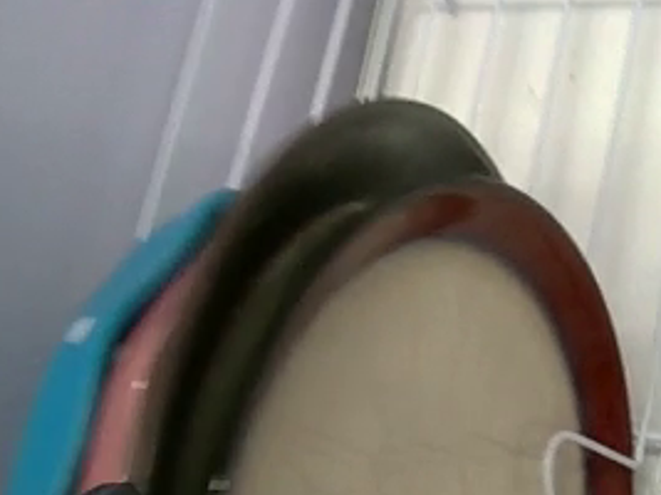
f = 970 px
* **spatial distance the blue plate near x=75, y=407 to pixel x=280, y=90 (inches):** 9
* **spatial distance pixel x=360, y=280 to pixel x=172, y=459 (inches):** 3
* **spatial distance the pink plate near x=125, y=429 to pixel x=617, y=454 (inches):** 7
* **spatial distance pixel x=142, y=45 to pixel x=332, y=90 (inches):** 4
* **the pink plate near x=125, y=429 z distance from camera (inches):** 8
